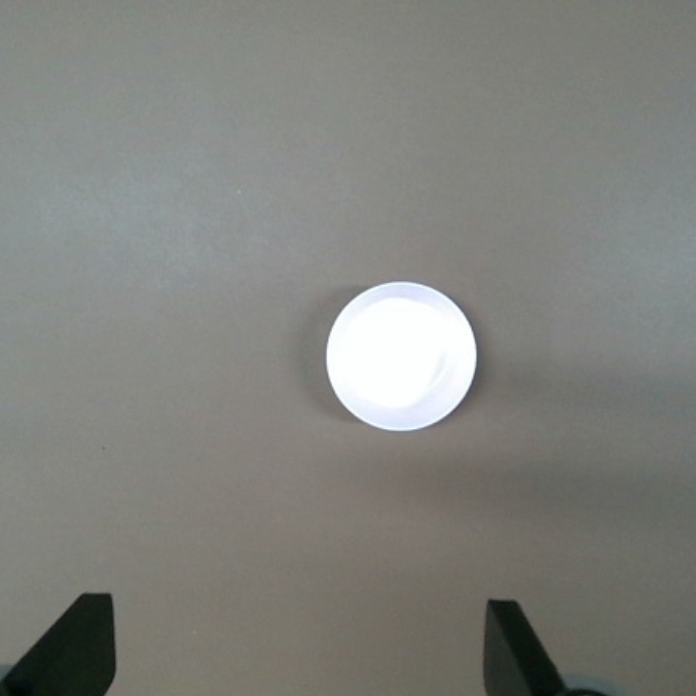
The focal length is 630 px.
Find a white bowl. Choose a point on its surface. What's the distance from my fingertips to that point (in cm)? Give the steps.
Where the fingertips would meet: at (300, 635), depth ≈ 16.4 cm
White bowl: at (402, 342), depth ≈ 52.6 cm
Forward = object depth - fingertip depth = 52.6 - 16.4 = 36.2 cm
Right of the fingertips ≈ 6.2 cm
Down from the fingertips ≈ -10.8 cm
Total distance = √(forward² + right² + down²) = √(36.2² + 6.2² + (-10.8)²) = 38.3 cm
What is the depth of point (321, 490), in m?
0.57
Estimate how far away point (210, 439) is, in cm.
56.9
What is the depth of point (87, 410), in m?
0.57
